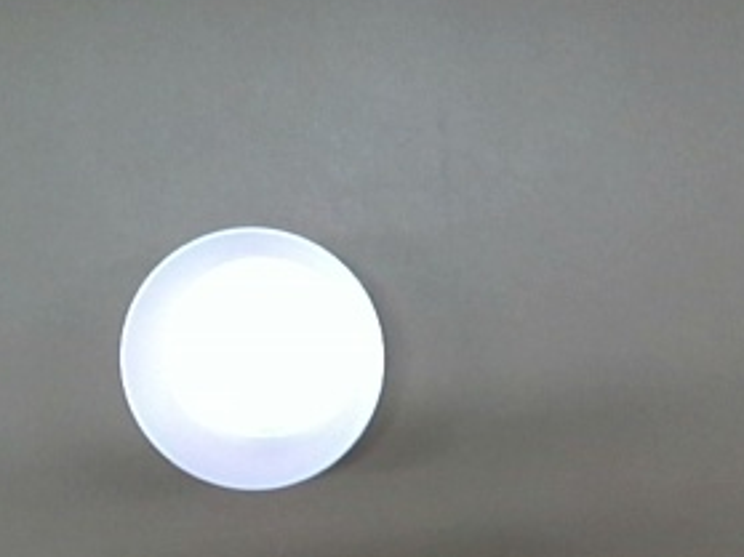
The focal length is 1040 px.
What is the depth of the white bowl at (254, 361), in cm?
47.7
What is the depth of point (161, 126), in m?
0.50
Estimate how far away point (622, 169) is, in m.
0.51
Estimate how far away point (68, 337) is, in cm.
51.0
